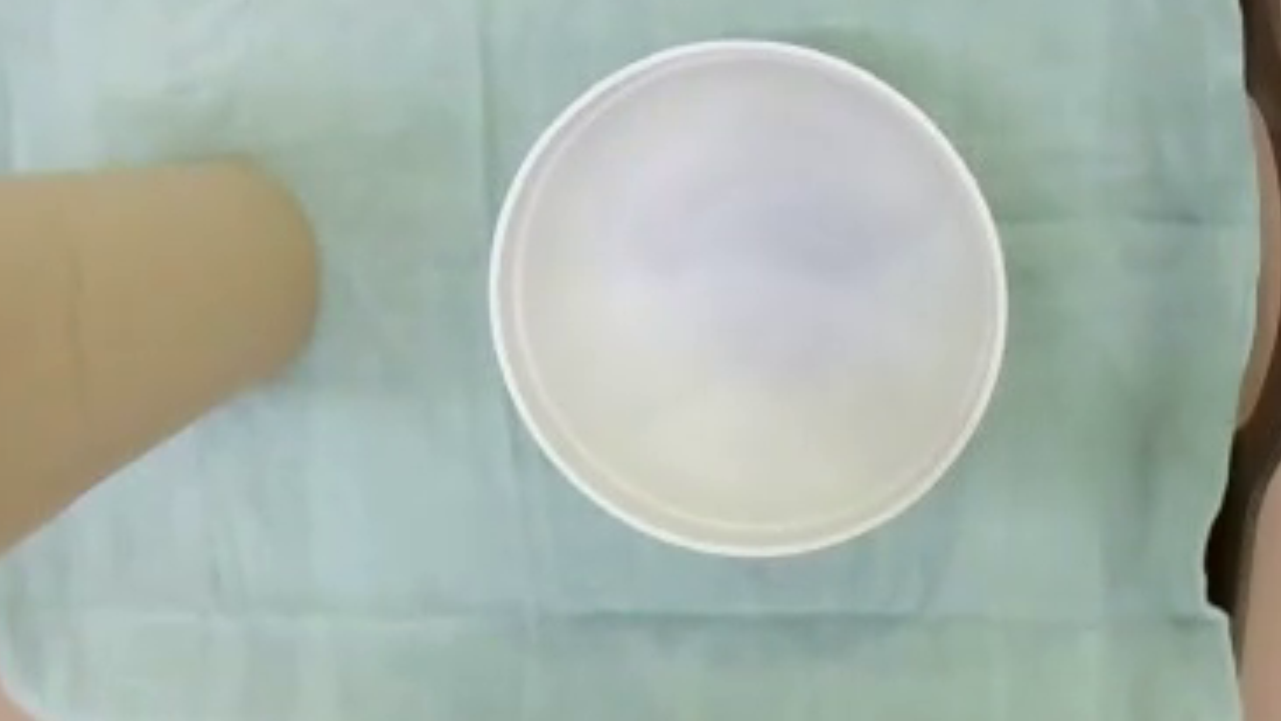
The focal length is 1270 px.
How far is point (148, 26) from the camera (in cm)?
32.4
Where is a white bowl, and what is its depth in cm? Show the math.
Location: (743, 250)
Edges: (491, 299), (1006, 299)
Size in the image = 1006 - 491 = 515 px
Real size: about 11.4 cm
Depth = focal length * real size / size in the image = 1270 * 11.4 / 515 = 28.1 cm
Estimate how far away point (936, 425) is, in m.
0.289
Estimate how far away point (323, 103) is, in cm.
32.4
